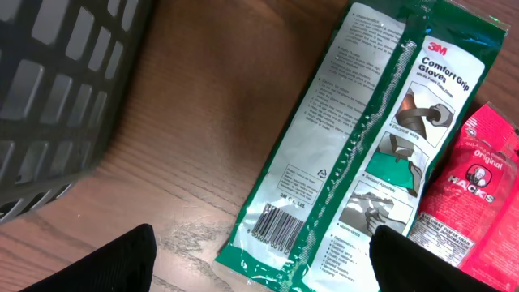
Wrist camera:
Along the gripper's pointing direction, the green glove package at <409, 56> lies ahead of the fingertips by 16.3 centimeters.
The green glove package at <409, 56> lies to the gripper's right.
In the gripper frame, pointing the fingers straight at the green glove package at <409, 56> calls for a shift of 12.8 centimeters to the right and 4.5 centimeters up.
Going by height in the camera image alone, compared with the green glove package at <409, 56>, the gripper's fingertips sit lower.
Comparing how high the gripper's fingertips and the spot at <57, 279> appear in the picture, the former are higher.
